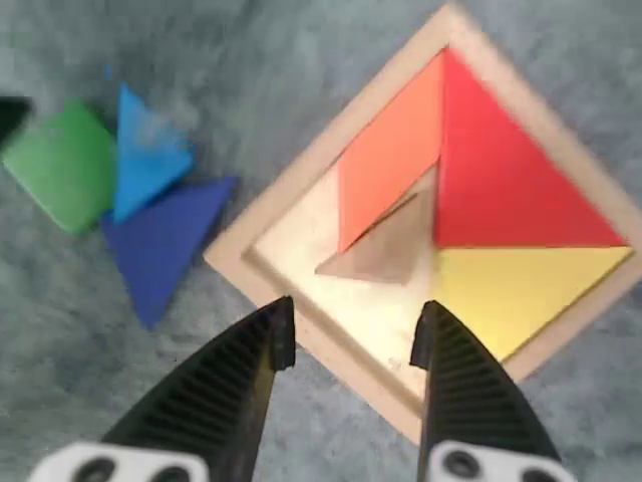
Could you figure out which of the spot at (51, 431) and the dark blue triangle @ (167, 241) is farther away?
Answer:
the spot at (51, 431)
